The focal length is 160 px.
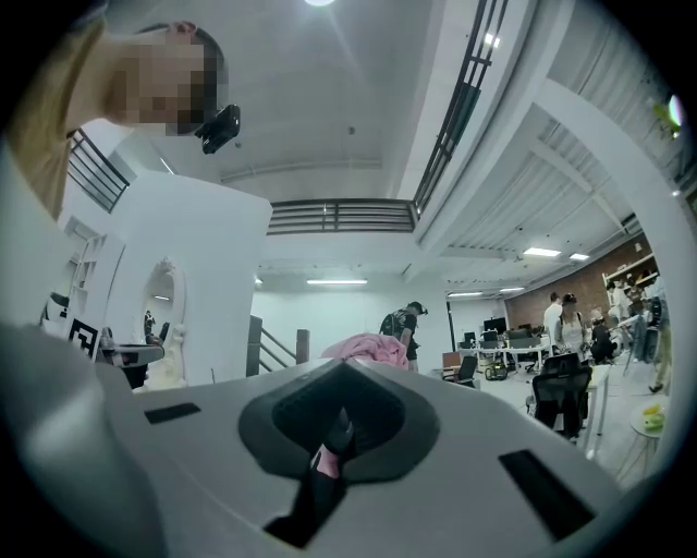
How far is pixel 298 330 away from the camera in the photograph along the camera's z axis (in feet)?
7.159

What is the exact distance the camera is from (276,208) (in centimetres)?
319.9

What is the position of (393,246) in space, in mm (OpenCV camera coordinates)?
(817, -552, 2841)

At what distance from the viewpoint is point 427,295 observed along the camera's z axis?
3856mm

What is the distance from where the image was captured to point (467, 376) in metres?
2.403

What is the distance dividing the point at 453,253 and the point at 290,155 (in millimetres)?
5269

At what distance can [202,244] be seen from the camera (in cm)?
91.8

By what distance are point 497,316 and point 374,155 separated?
6.856 m

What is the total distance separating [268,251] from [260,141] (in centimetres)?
373.2

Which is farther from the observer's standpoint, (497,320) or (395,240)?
(497,320)

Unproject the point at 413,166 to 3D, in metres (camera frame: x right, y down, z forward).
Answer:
(1.820, -3.100, 3.890)

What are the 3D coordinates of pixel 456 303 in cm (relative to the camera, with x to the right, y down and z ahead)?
(352.1, 82.7, 472.7)

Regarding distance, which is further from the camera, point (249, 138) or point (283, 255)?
point (249, 138)

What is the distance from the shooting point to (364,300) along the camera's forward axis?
12.197 ft

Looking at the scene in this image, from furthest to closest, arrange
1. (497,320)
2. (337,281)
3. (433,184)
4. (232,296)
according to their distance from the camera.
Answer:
(497,320), (337,281), (433,184), (232,296)

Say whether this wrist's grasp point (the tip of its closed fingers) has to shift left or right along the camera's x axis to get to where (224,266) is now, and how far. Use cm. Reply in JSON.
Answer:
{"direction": "left", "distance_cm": 74.4}

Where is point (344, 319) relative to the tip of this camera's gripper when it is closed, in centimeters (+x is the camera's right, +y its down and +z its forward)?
(-5.9, 86.6, 343.4)

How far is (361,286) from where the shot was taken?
3.842m

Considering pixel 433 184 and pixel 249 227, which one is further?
pixel 433 184

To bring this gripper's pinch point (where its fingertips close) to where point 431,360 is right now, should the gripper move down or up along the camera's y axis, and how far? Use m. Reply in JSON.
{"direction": "down", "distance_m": 1.831}

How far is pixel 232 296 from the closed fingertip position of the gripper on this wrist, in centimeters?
96.0

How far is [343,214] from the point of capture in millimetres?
3136

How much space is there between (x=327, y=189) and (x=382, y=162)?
197.6 cm

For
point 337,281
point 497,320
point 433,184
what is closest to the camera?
point 433,184

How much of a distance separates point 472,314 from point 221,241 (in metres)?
6.321

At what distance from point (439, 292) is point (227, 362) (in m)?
4.413

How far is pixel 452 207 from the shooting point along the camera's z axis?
5.617ft
